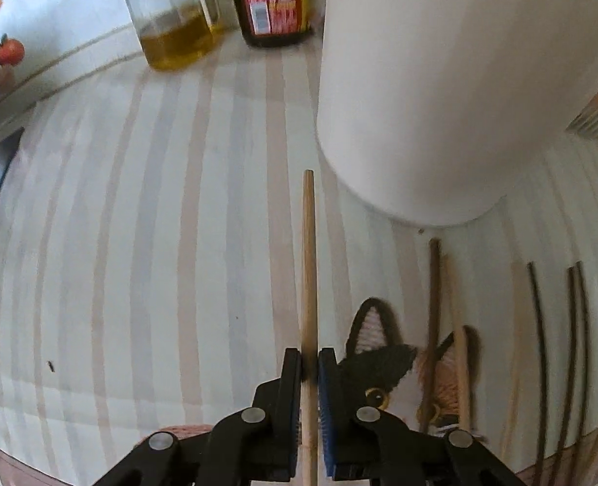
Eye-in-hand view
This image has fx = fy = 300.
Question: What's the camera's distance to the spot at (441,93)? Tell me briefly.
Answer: Somewhere near 0.096 m.

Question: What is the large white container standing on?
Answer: It is standing on the striped cloth.

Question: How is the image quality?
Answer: Dim and slightly soft.

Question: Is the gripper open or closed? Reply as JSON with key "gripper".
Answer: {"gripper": "closed"}

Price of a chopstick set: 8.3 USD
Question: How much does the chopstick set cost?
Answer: The chopstick set costs 8.3 USD.

